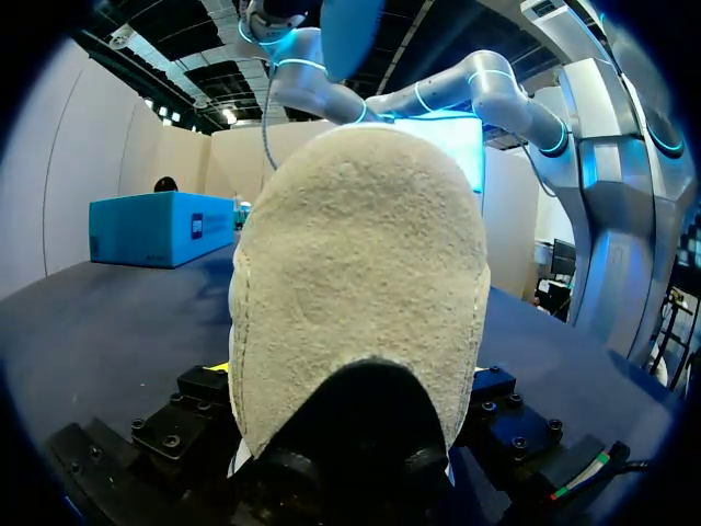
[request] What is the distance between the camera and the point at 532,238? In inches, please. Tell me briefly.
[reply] The camera is separated from the point at 532,238 by 82.4 inches.
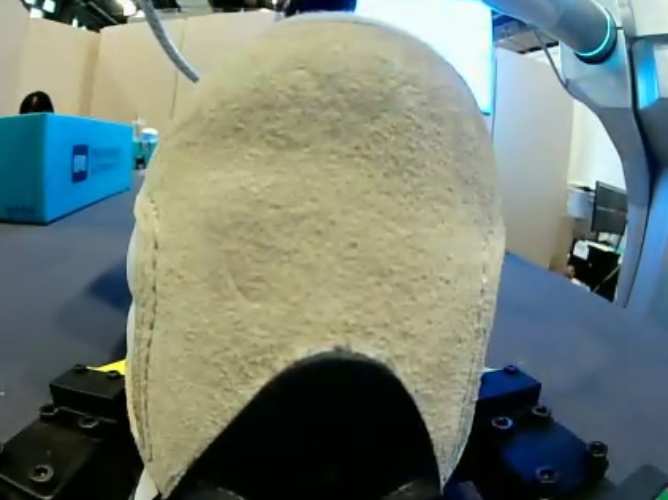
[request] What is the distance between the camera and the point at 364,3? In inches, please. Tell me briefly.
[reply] The camera is separated from the point at 364,3 by 58.0 inches.
